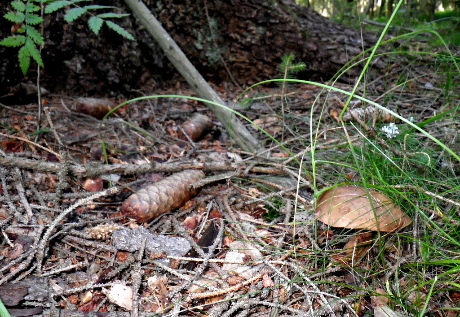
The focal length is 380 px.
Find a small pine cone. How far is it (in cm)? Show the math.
Position in the image: (161, 196)
Edges: (125, 214), (204, 175)
Apparent span = sqrt((204 - 125)**2 + (214 - 175)**2) = 88 px
Physical span ~ 9.9 cm
Depth = focal length * physical span / apparent span = 380 * 9.9 / 88 = 42.8 cm
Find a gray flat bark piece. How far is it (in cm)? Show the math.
Position in the image: (151, 243)
Edges: (112, 236), (190, 247)
Apparent span = sqrt((190 - 112)**2 + (247 - 236)**2) = 79 px
Physical span ~ 8.0 cm
Depth = focal length * physical span / apparent span = 380 * 8.0 / 79 = 38.5 cm
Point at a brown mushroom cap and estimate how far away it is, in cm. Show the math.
Position in the image: (360, 210)
Edges: (316, 202), (411, 219)
Apparent span = sqrt((411 - 316)**2 + (219 - 202)**2) = 97 px
Physical span ~ 8.9 cm
Depth = focal length * physical span / apparent span = 380 * 8.9 / 97 = 34.9 cm
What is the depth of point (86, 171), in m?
0.440
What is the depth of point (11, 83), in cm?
58.9
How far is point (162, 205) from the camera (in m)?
0.427
